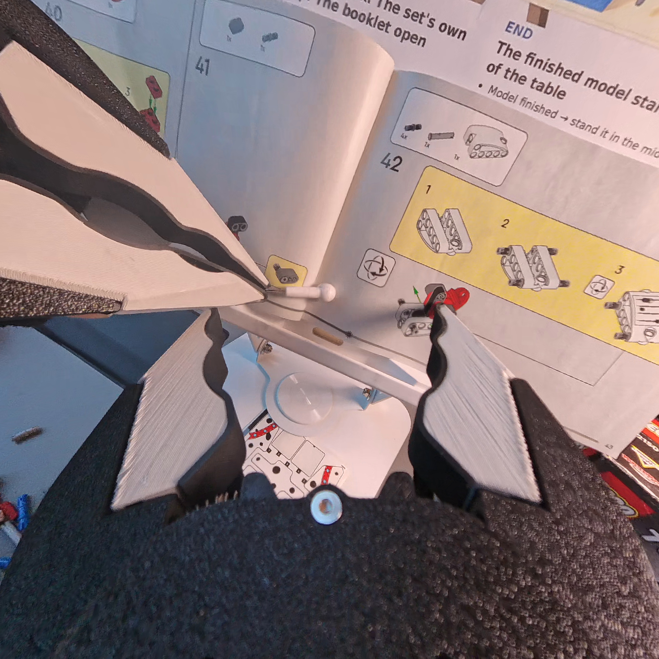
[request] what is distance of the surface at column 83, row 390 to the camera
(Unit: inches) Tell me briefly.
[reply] 10.2 in.
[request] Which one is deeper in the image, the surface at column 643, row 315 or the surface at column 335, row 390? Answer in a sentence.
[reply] The more distant is the surface at column 335, row 390.
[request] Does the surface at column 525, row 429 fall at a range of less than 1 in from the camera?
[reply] No.
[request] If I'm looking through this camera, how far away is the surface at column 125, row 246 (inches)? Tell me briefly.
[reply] 3.5 in, roughly.
